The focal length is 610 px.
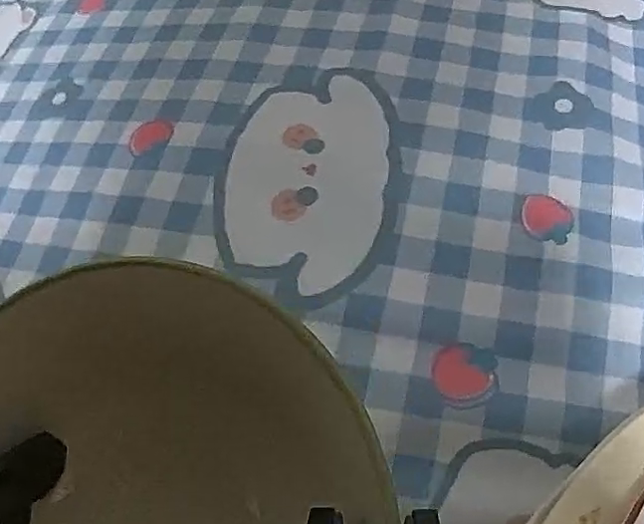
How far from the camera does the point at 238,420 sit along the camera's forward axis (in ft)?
0.483

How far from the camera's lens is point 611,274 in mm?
228

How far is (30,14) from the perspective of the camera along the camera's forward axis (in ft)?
1.187

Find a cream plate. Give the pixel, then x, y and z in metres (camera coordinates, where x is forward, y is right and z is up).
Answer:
(614, 476), at (0.155, 0.085, -0.060)

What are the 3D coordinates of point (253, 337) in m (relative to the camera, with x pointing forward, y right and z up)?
(0.139, -0.016, -0.017)

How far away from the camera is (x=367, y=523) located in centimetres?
11.1

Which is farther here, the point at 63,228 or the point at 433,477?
the point at 63,228

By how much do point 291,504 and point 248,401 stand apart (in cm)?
2.7

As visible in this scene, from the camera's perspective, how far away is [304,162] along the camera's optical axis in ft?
0.885

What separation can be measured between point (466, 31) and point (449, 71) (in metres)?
0.032

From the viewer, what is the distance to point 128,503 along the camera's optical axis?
0.149 meters

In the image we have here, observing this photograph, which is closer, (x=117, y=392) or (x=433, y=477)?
(x=117, y=392)

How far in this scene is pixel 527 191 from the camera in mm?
250

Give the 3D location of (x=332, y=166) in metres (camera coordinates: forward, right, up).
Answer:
(0.267, 0.004, 0.042)

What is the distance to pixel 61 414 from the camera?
0.150 m

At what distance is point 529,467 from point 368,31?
0.226m

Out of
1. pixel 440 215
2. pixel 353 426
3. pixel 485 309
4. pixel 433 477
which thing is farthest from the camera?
pixel 440 215

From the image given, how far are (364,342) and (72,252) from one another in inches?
5.53
